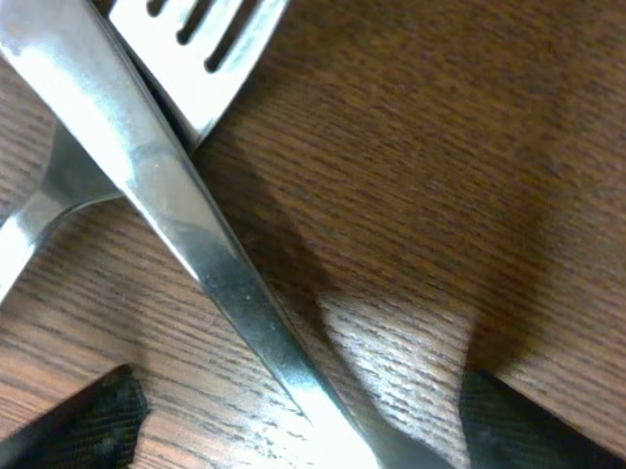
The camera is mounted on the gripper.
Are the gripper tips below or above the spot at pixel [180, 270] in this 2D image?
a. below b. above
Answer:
a
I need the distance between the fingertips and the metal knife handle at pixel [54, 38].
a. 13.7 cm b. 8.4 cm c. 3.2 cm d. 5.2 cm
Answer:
b
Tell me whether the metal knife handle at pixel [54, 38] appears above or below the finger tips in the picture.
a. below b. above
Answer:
b
